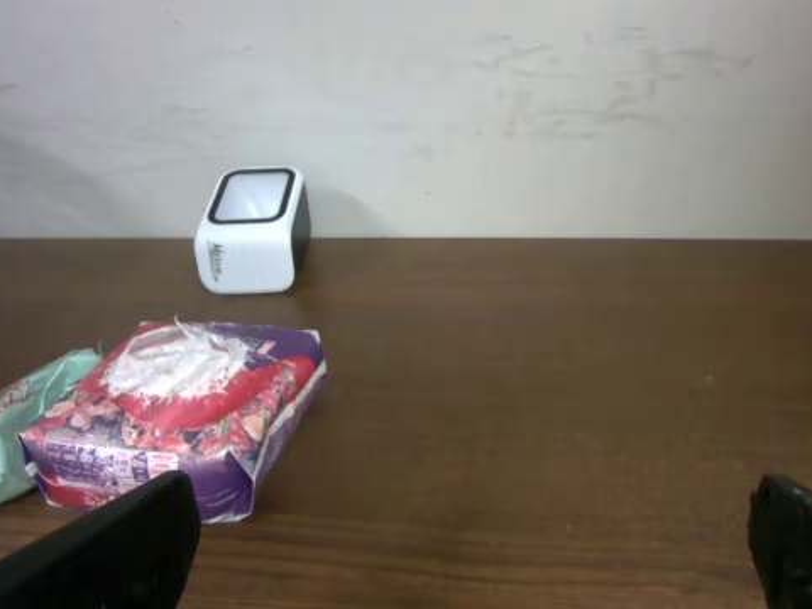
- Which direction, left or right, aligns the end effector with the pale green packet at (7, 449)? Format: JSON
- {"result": "left"}
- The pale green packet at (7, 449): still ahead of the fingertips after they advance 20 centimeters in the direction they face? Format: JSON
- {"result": false}
